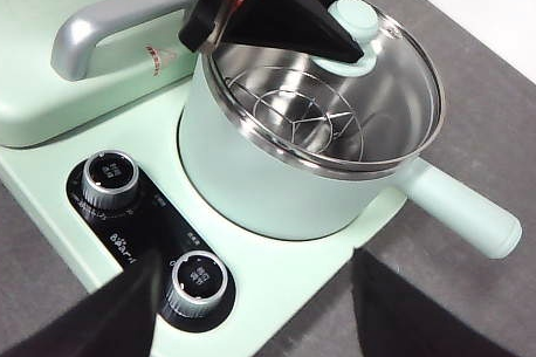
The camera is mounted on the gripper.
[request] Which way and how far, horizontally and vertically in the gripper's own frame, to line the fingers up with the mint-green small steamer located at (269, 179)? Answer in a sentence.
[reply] The gripper should go 0.008 m to the right and 0.058 m down.
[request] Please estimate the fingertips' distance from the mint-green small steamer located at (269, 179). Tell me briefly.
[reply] Something like 0.180 m.
